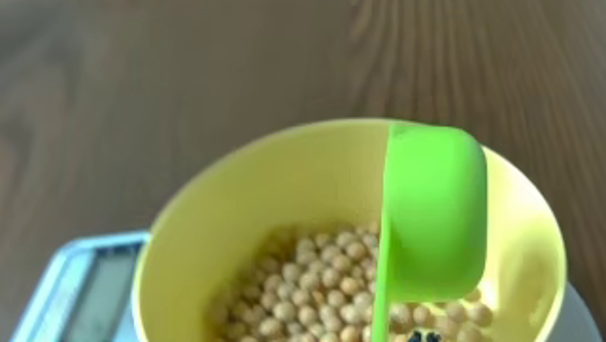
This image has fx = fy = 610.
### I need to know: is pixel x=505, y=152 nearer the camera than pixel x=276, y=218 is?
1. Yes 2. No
2

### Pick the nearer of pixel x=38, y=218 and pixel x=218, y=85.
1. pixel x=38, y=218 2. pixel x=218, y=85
1

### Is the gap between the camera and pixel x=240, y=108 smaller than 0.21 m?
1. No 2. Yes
1

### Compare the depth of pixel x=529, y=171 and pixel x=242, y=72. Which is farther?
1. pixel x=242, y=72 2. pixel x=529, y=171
1

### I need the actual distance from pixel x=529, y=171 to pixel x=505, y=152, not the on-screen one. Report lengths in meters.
0.019 m

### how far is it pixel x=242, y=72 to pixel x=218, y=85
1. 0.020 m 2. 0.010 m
1

